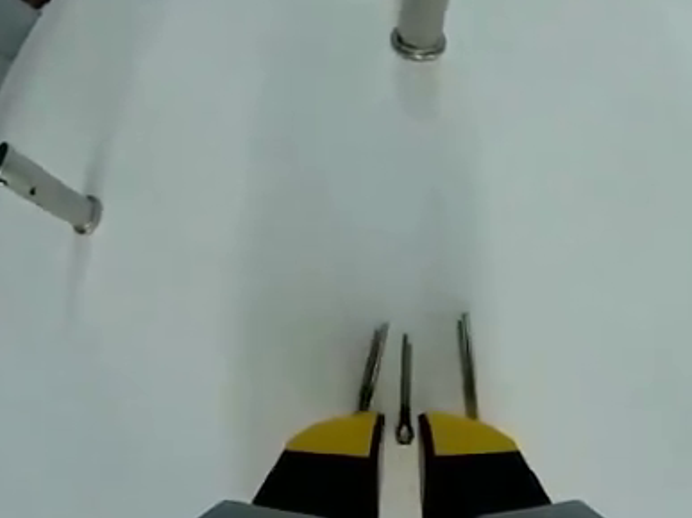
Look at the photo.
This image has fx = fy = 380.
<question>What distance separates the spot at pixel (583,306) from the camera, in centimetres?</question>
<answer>12.6</answer>
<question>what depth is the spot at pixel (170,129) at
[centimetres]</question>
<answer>15.5</answer>
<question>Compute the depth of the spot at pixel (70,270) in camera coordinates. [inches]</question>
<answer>5.6</answer>
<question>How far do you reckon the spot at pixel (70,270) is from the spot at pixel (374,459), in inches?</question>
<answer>6.0</answer>
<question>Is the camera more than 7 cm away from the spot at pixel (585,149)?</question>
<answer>Yes.</answer>
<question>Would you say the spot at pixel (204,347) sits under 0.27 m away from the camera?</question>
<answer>Yes.</answer>
